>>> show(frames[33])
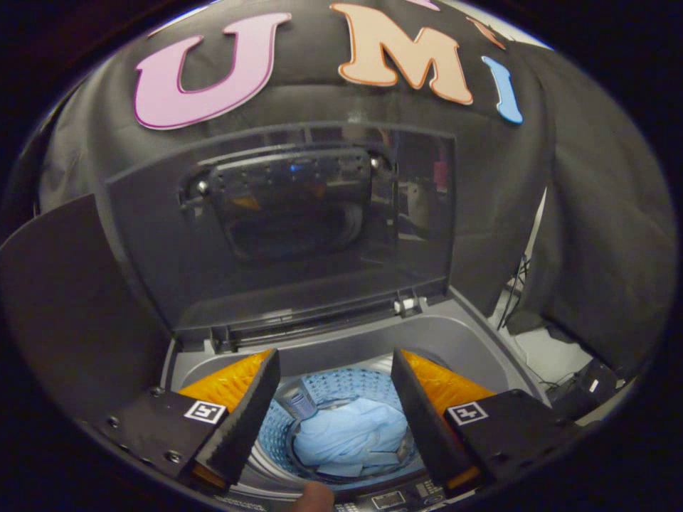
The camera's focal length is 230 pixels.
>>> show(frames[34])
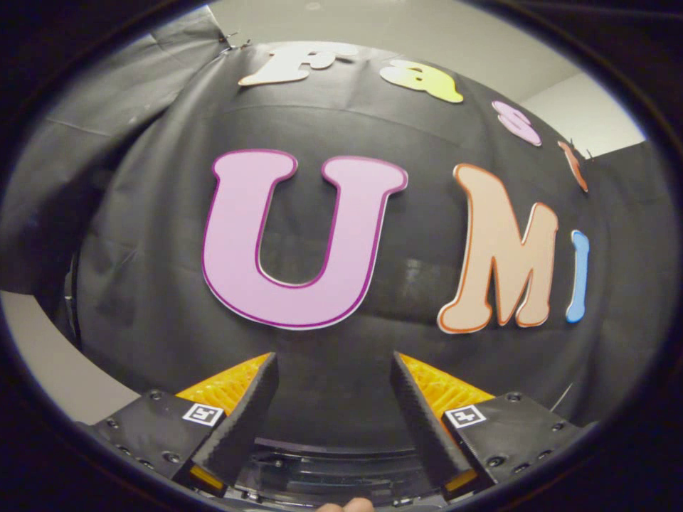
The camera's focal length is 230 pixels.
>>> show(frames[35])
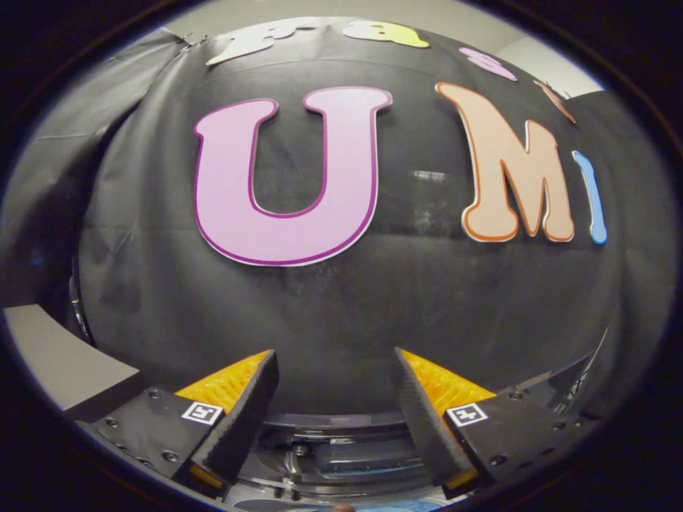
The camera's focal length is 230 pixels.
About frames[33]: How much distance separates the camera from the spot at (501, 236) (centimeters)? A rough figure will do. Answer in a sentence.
Along the camera's viewing axis, the spot at (501, 236) is 61 centimetres out.

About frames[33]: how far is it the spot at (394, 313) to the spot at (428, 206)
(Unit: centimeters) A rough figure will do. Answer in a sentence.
As the crow flies, the spot at (394, 313) to the spot at (428, 206) is 15 centimetres.

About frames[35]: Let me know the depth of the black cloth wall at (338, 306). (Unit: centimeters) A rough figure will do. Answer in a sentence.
The picture puts the black cloth wall at (338, 306) at a depth of 28 centimetres.

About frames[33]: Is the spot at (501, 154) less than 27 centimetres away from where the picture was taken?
nope

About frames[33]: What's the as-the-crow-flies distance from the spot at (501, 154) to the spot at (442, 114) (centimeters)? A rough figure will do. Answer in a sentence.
The Euclidean distance from the spot at (501, 154) to the spot at (442, 114) measures 23 centimetres.

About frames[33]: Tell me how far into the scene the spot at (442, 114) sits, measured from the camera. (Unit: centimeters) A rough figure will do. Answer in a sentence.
The distance between the lens and the spot at (442, 114) is 36 centimetres.

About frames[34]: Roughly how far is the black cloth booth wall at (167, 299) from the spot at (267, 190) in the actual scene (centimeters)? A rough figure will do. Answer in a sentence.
Going straight from the black cloth booth wall at (167, 299) to the spot at (267, 190) covers 27 centimetres.

